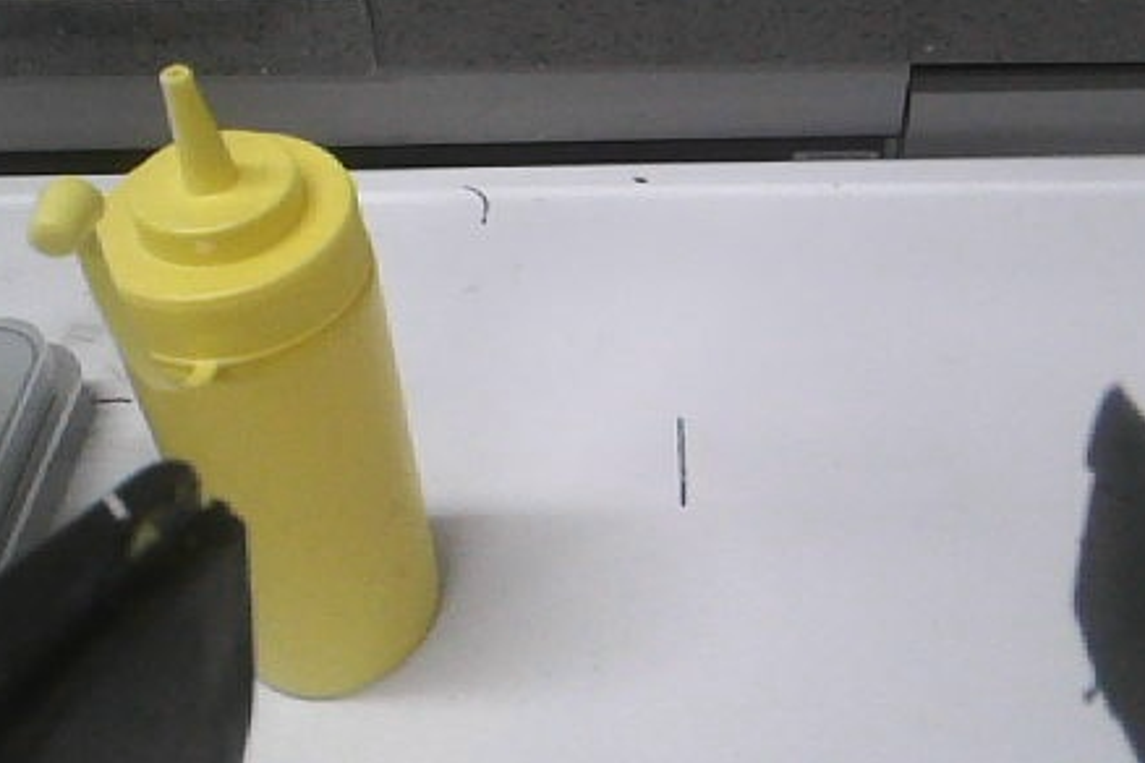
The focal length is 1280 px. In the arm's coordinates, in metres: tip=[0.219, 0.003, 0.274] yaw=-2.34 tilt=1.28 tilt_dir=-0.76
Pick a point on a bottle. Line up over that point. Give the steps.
Bottle: at (231, 273)
Going straight down, the gripper lands: below the image
Offset right in the image: about -0.095 m
Offset up in the image: about 0.138 m
Image right, in the arm's axes = (cos(yaw), sin(yaw)) = (cos(-2.34), sin(-2.34)) = (-0.696, -0.718)
Image up, in the arm's axes = (-sin(yaw), cos(yaw)) = (0.718, -0.696)
Move = offset right * image right + offset up * image up = -0.095 * (-0.696, -0.718) + 0.138 * (0.718, -0.696) = (0.165, -0.028) m
Target = tip + move = (0.219, 0.003) + (0.165, -0.028) = (0.384, -0.025) m
Length of the move = sqrt(0.165^2 + (-0.028)^2) = 0.167 m
Already lined up (within 0.02 m)? 0.167 >= 0.02, so no
